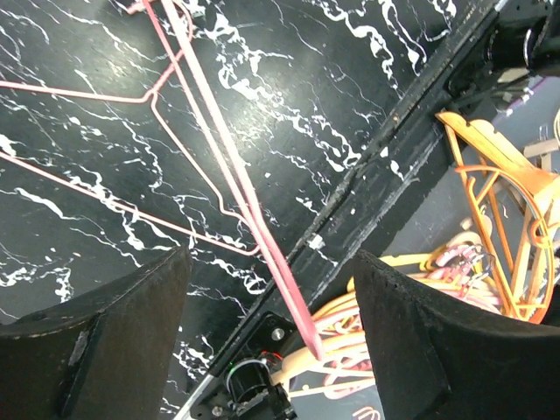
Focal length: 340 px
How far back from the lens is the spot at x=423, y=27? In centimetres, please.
I'd estimate 44.7 centimetres.
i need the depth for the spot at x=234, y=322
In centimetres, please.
I'd say 48.6 centimetres.
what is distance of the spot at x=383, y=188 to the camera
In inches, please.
Roughly 20.0 inches from the viewpoint.
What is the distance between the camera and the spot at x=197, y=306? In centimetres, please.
Estimated at 45.9 centimetres.
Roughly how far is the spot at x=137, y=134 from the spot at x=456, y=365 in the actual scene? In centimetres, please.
Approximately 37.2 centimetres.
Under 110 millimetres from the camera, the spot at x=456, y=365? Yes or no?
Yes
